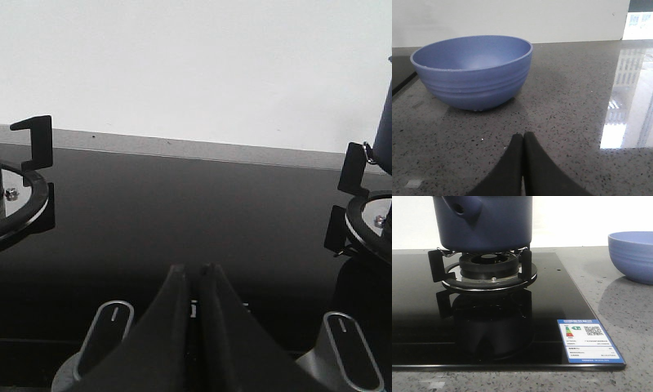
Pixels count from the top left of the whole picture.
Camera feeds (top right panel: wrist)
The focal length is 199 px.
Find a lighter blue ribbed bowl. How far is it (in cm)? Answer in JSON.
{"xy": [474, 71], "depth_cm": 18.1}
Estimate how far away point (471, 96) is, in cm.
19.7
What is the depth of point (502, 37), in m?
0.307
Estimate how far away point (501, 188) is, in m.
0.064
